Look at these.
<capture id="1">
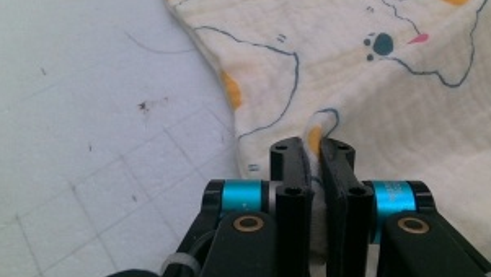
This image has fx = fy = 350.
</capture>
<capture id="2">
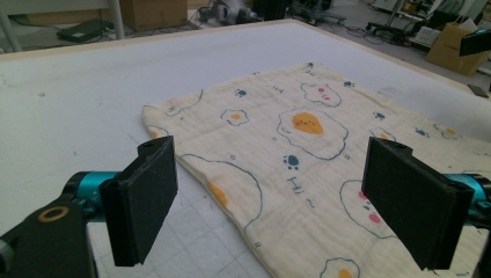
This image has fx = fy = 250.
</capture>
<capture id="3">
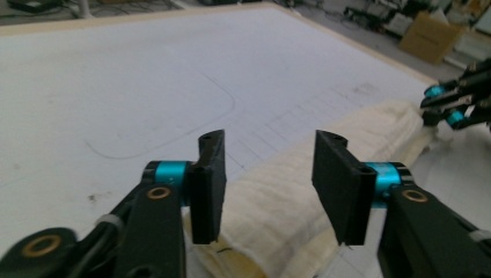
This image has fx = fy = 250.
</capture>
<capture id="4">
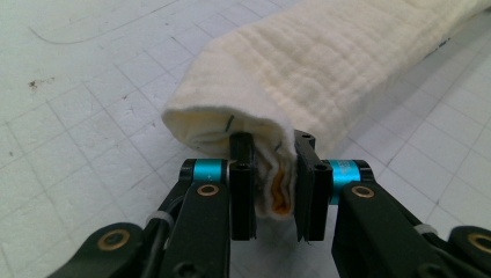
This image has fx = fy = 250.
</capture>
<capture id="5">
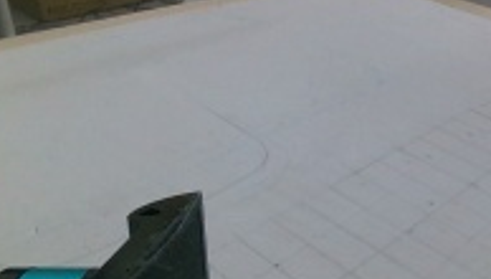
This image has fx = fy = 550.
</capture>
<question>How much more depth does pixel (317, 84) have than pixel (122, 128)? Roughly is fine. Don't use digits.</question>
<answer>Six centimetres.</answer>
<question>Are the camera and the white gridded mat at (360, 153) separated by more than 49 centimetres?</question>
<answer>No.</answer>
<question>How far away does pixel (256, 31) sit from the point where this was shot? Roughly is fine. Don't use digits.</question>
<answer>Forty-eight centimetres.</answer>
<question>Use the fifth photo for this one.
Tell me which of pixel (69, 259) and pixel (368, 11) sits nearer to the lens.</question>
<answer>Pixel (69, 259).</answer>
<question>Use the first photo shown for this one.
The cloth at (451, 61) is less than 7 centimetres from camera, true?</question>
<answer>No.</answer>
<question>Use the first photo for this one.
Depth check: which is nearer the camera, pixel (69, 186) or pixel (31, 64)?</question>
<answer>Pixel (69, 186).</answer>
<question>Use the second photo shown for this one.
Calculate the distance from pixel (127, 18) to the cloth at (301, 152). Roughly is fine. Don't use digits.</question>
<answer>Two hundred thirty-seven centimetres.</answer>
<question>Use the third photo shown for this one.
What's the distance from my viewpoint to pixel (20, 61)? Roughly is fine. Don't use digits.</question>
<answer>Twenty-four centimetres.</answer>
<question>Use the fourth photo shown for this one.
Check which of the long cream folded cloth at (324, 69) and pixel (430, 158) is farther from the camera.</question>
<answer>Pixel (430, 158).</answer>
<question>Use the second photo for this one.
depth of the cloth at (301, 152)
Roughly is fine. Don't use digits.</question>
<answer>Twenty-three centimetres.</answer>
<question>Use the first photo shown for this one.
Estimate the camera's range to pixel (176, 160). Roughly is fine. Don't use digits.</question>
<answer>Thirteen centimetres.</answer>
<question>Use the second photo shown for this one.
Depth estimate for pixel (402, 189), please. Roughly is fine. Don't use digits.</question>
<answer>Eight centimetres.</answer>
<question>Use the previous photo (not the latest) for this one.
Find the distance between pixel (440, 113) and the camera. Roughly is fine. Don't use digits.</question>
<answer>Thirteen centimetres.</answer>
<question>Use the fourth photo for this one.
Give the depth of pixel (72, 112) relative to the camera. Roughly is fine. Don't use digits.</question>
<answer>Thirteen centimetres.</answer>
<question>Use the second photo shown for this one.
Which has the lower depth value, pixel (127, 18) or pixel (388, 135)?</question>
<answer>Pixel (388, 135).</answer>
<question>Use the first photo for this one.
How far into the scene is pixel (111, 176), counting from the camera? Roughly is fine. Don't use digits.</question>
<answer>Thirteen centimetres.</answer>
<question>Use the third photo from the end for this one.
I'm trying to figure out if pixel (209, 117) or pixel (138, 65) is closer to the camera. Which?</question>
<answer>Pixel (209, 117).</answer>
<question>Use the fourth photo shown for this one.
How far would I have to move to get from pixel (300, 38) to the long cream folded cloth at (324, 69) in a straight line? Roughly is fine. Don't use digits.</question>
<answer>Two centimetres.</answer>
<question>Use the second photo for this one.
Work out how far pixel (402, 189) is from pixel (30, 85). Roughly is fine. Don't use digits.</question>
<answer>Thirty-three centimetres.</answer>
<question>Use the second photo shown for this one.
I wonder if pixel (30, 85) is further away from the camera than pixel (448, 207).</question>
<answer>Yes.</answer>
